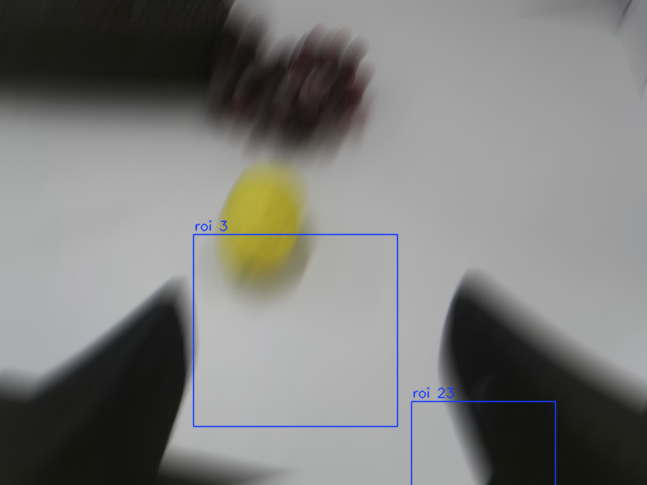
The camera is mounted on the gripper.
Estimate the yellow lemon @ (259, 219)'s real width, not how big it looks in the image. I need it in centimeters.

5.8 centimeters

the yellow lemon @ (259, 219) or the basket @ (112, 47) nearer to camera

The yellow lemon

